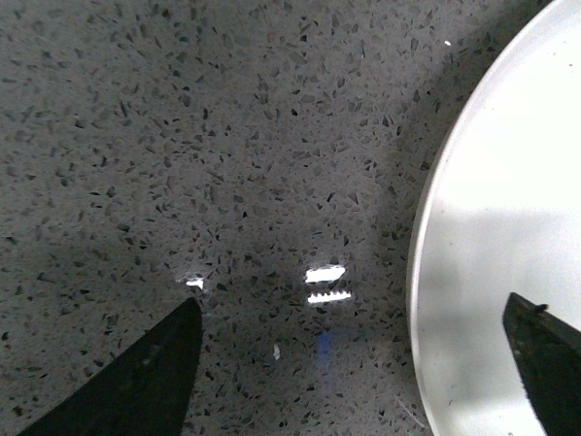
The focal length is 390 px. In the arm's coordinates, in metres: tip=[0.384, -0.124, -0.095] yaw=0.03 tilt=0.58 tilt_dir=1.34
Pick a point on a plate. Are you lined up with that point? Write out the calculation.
Plate: at (519, 213)
Spot straight below the gripper: (342, 305)
Offset right in the image: about 0.054 m
Offset up in the image: about 0.028 m
Image right, in the arm's axes = (cos(yaw), sin(yaw)) = (cos(0.03), sin(0.03)) = (1.000, 0.030)
Image up, in the arm's axes = (-sin(yaw), cos(yaw)) = (-0.030, 1.000)
Move = offset right * image right + offset up * image up = 0.054 * (1.000, 0.030) + 0.028 * (-0.030, 1.000) = (0.053, 0.030) m
New position = tip + move = (0.384, -0.124) + (0.053, 0.030) = (0.437, -0.094) m
Distance to move = sqrt(0.053^2 + 0.030^2) = 0.061 m
Lined up (within 0.02 m)? 0.061 >= 0.02, so no
